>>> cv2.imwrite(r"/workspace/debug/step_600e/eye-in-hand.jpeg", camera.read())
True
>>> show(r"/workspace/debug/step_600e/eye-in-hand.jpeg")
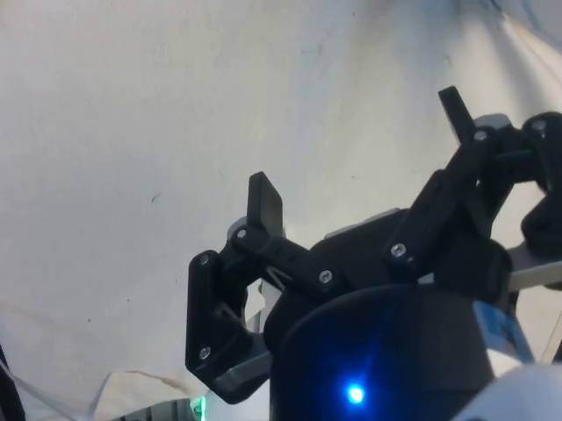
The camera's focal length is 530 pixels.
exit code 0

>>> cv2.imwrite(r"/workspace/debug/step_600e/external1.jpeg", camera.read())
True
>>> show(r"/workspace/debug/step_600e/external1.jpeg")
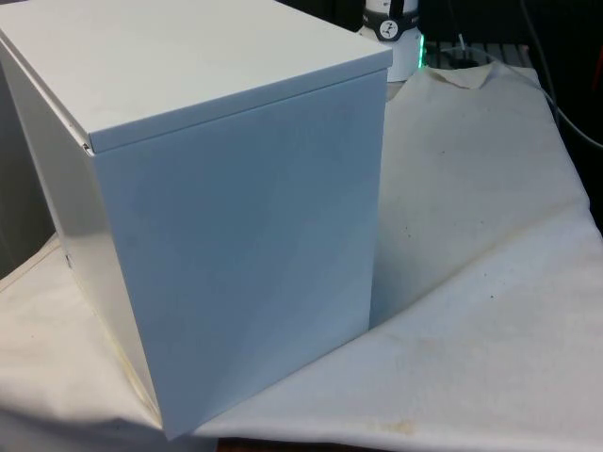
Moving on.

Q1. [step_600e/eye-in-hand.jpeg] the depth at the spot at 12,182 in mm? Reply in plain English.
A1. Its depth is about 583 mm.

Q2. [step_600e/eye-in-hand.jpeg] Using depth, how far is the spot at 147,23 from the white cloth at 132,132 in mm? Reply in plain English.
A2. I'd say 114 mm.

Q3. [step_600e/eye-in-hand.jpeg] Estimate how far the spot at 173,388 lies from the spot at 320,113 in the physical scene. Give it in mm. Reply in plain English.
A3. 485 mm

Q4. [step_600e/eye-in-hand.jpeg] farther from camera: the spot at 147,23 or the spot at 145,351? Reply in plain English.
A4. It's the spot at 145,351.

